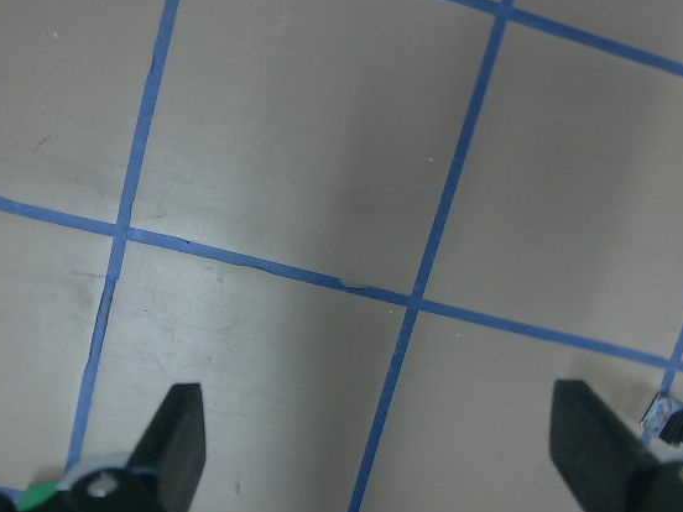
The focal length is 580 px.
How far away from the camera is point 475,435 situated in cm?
50.4

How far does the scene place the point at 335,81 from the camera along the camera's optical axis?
43.9 cm

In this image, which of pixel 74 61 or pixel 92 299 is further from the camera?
pixel 92 299

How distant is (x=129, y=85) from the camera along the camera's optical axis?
0.426 meters

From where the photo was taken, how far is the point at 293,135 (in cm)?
44.3

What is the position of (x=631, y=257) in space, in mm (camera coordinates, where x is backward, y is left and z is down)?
(-487, -243, 2)

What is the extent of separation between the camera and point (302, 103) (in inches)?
17.30

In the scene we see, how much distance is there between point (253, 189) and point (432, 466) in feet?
0.931

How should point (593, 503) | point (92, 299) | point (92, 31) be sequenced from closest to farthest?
point (593, 503) → point (92, 31) → point (92, 299)

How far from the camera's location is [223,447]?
1.593ft

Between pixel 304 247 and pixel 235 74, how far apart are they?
0.465 ft

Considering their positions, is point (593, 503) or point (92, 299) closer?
point (593, 503)

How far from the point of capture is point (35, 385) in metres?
0.461

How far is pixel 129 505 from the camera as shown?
0.306 feet

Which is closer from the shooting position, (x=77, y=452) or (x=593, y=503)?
(x=593, y=503)

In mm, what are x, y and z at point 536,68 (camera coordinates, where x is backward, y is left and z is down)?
(-450, -151, -146)

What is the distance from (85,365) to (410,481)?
0.951 feet

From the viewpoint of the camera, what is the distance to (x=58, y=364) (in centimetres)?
46.0

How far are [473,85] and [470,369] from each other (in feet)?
0.761

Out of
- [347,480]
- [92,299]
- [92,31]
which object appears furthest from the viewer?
[347,480]

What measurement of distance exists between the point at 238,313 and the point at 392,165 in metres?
0.171

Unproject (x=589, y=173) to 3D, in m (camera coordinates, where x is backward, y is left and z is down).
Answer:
(-0.470, -0.201, -0.067)

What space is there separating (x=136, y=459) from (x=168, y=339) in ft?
1.213
